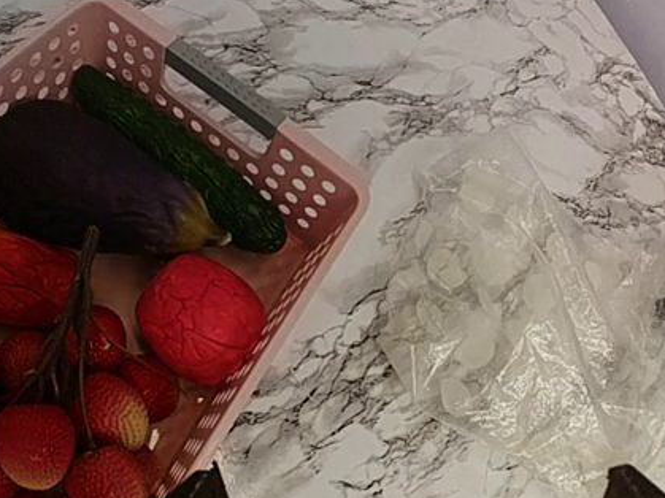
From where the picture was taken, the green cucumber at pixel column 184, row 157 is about 0.303 m away.
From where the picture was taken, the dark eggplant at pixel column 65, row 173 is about 0.249 m away.
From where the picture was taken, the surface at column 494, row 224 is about 0.388 m away.
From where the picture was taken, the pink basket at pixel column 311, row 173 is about 0.294 m away.
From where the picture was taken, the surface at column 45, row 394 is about 0.224 m away.
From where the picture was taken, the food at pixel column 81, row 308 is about 0.225 m away.
